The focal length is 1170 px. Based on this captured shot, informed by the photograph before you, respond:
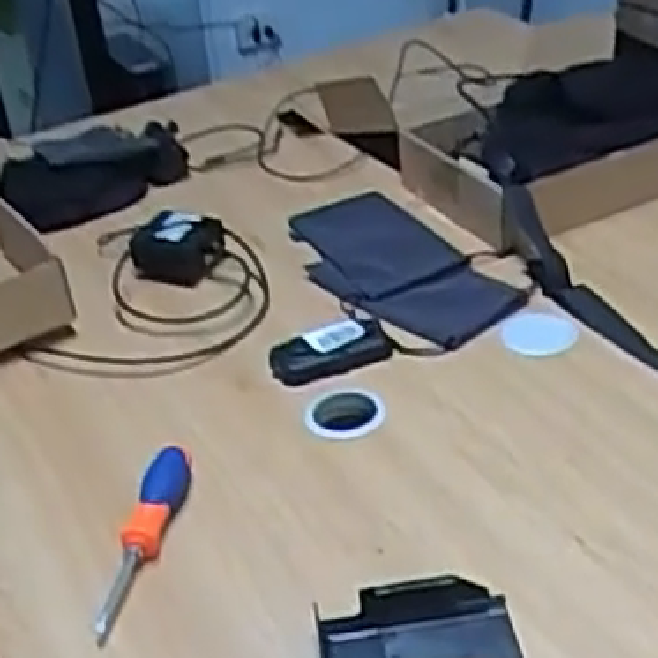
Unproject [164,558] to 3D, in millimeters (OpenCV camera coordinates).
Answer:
(-124, 174, 881)

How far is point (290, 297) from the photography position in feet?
3.865

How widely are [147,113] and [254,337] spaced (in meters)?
0.608

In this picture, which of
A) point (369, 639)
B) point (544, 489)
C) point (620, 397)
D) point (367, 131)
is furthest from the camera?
point (367, 131)

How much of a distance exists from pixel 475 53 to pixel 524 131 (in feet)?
1.094

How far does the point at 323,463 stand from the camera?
976mm

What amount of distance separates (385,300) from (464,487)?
0.300 metres

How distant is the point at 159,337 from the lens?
1147mm

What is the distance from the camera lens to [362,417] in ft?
3.286

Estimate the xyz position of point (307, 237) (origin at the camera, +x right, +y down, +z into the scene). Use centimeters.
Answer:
(-2.3, -10.1, 128.1)

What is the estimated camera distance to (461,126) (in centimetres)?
138.1

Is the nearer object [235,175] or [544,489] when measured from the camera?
[544,489]

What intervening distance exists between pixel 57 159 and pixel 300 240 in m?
0.426

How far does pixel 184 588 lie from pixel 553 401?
355mm

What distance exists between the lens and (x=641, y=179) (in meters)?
1.268

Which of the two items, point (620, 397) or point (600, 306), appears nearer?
point (620, 397)

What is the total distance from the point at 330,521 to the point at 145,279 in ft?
1.435

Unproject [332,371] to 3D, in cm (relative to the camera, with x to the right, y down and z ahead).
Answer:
(0.3, 3.9, 106.6)

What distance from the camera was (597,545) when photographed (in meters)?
0.845

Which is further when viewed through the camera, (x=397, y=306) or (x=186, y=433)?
(x=397, y=306)

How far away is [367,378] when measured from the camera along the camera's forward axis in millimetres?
1048

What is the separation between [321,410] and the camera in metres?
1.017

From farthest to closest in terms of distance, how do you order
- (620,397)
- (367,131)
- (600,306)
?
(367,131), (600,306), (620,397)
